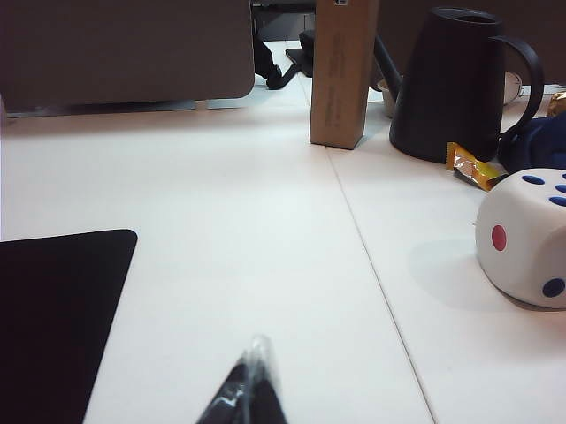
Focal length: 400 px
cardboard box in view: Yes.
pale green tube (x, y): Pale green tube not visible.
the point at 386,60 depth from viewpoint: 604 mm.
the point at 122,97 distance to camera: 708 mm.
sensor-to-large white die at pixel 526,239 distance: 285 mm.
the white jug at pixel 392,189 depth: Not in this picture.
